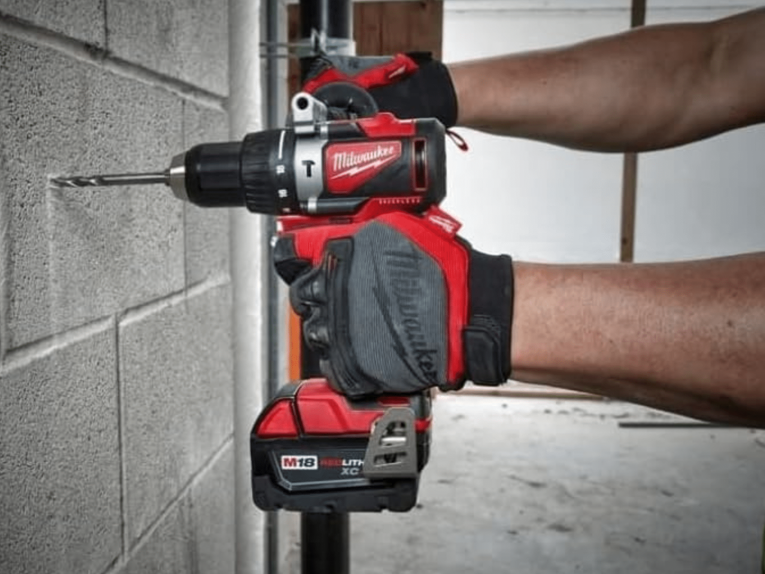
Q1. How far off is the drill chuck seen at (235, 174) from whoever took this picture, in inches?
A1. Approximately 29.2 inches

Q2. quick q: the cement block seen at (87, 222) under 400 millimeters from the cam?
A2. No

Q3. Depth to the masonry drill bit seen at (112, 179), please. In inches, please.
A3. Approximately 29.7 inches

